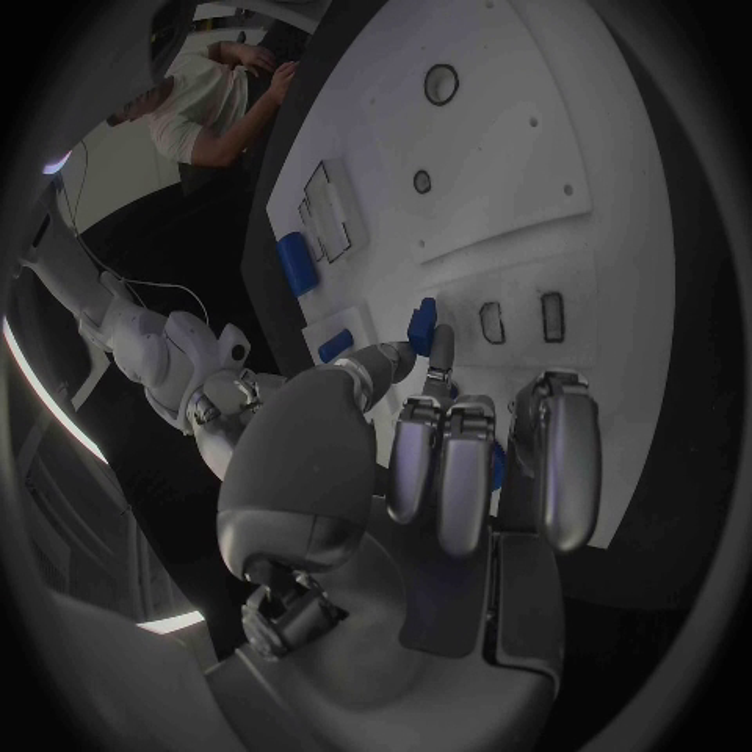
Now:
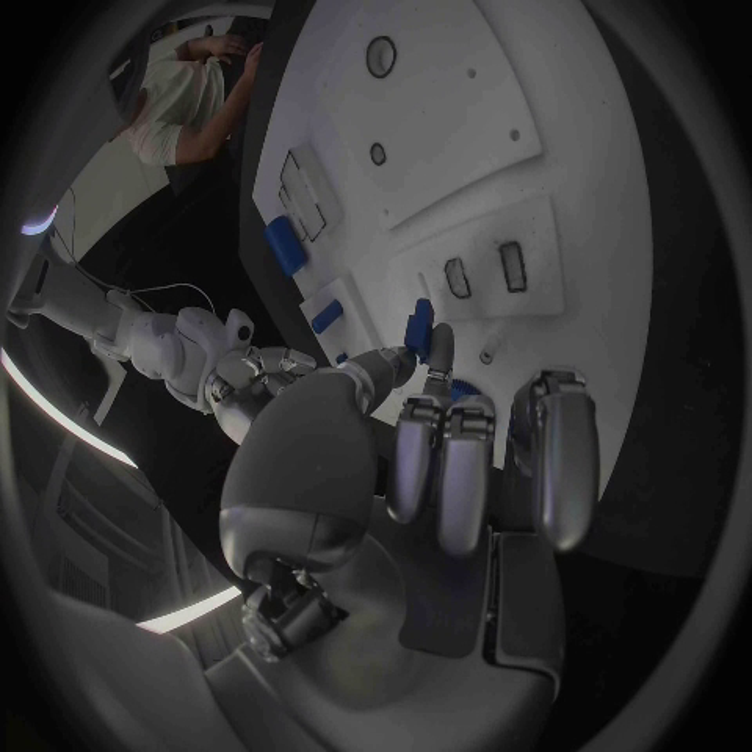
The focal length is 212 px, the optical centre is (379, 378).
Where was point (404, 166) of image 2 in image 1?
[451, 199]
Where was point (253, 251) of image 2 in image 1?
[256, 266]
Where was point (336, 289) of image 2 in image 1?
[348, 318]
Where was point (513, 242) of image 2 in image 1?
[555, 292]
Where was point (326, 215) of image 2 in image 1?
[352, 236]
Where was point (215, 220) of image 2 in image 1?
[220, 230]
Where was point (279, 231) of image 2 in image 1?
[292, 247]
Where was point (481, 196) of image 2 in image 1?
[526, 243]
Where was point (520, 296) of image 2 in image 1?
[556, 347]
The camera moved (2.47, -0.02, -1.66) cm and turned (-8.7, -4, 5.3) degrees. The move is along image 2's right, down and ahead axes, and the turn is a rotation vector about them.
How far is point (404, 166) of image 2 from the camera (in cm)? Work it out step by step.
Match in image 1: (451, 199)
Lens distortion: too large to triangulate
Estimated depth ≈ 10.3 cm
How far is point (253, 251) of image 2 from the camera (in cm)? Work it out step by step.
Match in image 1: (256, 266)
Lens distortion: too large to triangulate
Estimated depth ≈ 38.7 cm
